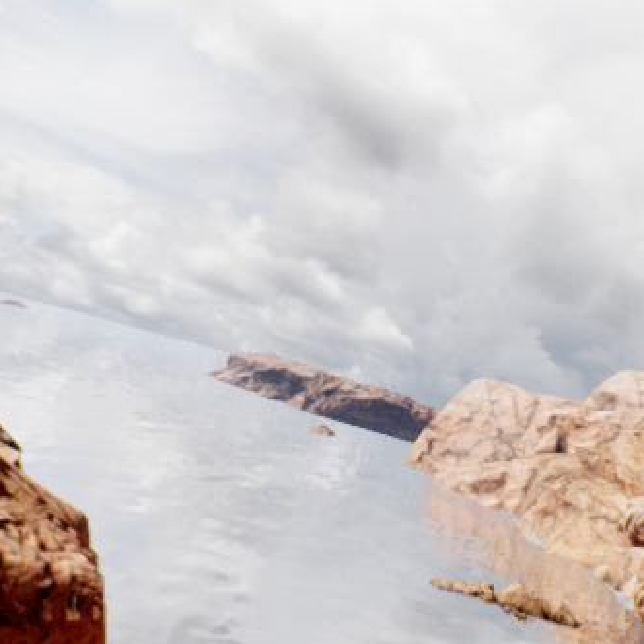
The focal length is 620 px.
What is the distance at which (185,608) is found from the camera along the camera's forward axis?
1980 inches

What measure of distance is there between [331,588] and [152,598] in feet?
60.2

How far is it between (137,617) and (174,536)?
61.4 feet

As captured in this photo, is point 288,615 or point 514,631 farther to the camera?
point 514,631

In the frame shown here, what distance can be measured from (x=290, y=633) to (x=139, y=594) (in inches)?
480

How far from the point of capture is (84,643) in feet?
42.9

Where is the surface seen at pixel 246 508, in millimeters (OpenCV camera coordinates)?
(-8973, 24034, 81832)

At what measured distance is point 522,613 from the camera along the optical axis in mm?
67236

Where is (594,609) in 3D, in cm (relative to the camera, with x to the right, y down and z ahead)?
(3492, 3664, 7514)

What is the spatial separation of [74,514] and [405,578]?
5558 cm

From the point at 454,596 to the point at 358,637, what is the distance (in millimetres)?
19964

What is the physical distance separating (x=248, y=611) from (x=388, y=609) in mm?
14771

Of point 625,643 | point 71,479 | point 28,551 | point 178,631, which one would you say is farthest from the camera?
point 71,479

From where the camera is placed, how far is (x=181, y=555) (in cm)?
6087

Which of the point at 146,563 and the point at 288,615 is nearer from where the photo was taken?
the point at 288,615

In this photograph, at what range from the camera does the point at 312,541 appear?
246 ft

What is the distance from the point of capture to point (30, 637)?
12148 millimetres

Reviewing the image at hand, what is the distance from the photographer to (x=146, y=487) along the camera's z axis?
80.6 meters

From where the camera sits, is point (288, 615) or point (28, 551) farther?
point (288, 615)

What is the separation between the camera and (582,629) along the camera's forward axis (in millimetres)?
66937

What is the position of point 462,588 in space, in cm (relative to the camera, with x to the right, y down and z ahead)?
(1640, 3043, 6941)

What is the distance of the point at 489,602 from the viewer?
68273 millimetres

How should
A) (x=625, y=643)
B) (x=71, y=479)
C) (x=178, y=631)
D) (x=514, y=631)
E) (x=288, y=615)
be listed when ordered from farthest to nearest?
(x=71, y=479) → (x=625, y=643) → (x=514, y=631) → (x=288, y=615) → (x=178, y=631)
